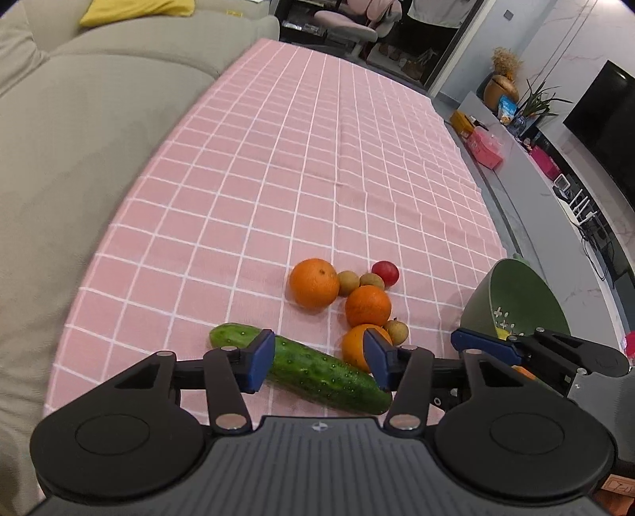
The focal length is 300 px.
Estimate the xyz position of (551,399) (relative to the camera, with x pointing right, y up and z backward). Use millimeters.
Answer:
(62, -36, -54)

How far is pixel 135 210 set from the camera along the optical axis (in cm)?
26.4

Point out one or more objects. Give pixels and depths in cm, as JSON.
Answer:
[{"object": "pink checked tablecloth", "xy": [298, 158], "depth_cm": 39.5}, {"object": "cucumber", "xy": [305, 366], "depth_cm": 20.3}, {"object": "colander", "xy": [529, 291], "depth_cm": 33.3}]

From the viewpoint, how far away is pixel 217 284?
255mm

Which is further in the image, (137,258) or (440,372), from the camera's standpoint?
(137,258)

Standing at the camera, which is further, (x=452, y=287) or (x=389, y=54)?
(x=389, y=54)

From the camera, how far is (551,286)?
1235mm

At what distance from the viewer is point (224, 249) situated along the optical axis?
0.277 meters

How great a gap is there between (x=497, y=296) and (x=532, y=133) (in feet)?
7.367

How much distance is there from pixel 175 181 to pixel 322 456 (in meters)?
0.330

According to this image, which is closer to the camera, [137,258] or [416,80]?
[137,258]

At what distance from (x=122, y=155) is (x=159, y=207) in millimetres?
122

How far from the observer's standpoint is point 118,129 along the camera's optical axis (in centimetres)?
32.1

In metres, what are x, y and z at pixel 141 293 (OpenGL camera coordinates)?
(-0.153, -0.025, -0.223)

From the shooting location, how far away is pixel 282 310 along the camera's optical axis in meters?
0.263

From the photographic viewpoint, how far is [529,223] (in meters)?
1.468

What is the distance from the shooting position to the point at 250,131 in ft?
1.305

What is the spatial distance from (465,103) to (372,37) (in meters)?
1.187
